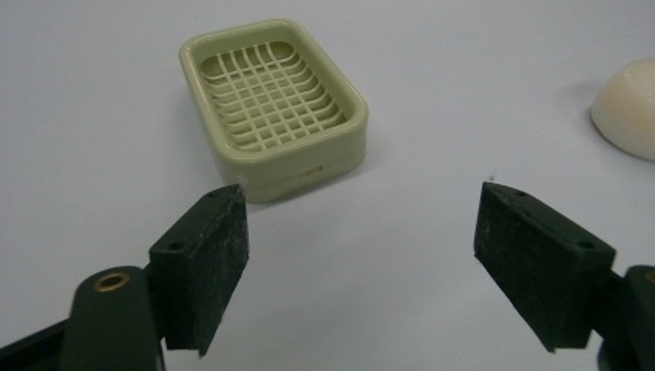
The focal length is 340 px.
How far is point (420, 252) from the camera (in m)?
0.167
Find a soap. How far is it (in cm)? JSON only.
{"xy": [629, 108], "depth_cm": 19.8}
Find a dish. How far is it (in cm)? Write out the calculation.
Position in the image: (275, 105)
Opposite edges: (206, 129), (345, 77)
Size in pixels = √((345 − 206)² + (129 − 77)²) = 148 px
Real size ≈ 8.4 cm
Depth = focal length × real size / size in pixels = 340 × 8.4 / 148 = 19.3 cm
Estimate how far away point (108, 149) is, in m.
0.203
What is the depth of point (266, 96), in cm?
21.0
